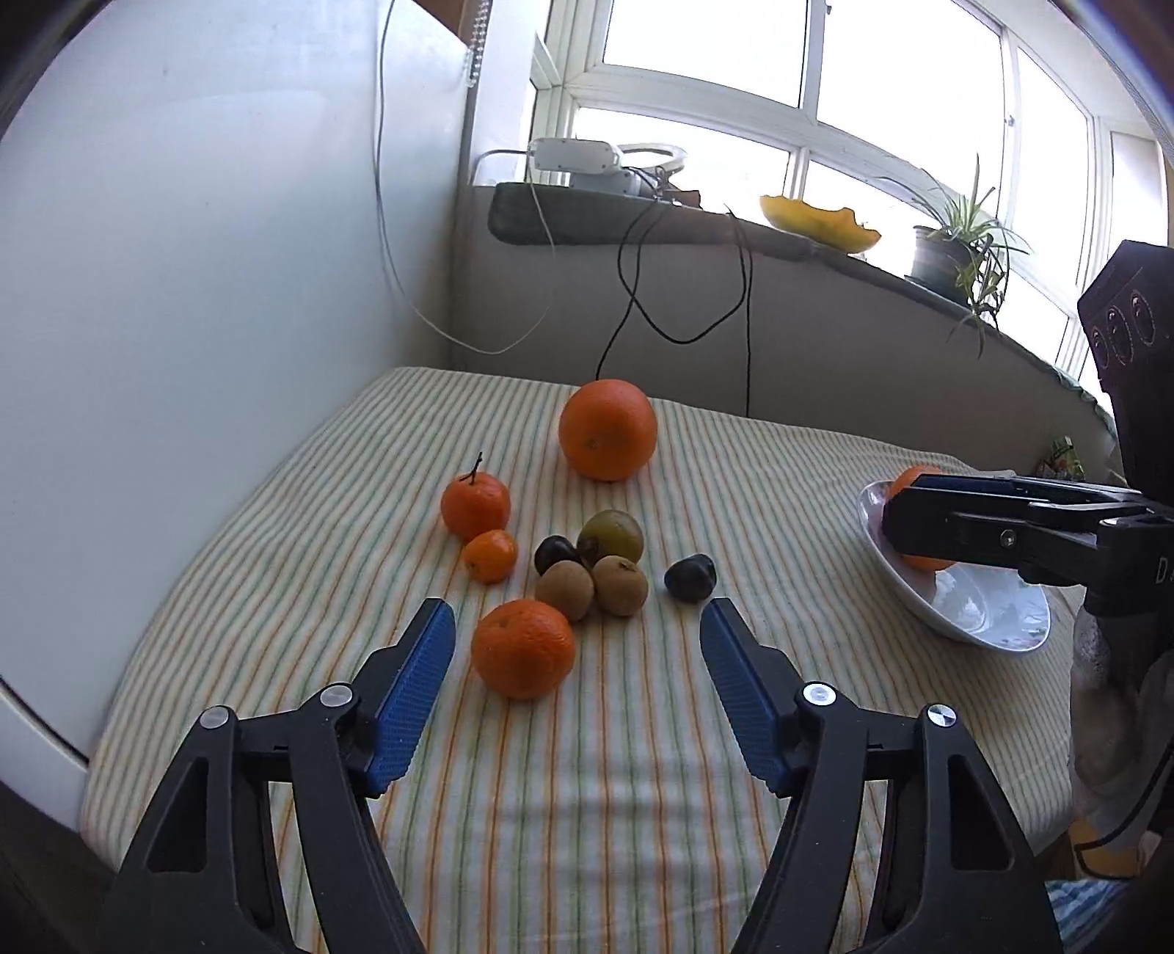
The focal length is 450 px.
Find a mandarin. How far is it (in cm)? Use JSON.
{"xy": [523, 648], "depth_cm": 15.2}
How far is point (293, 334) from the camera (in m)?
0.26
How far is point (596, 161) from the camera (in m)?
0.47
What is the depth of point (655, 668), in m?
0.18
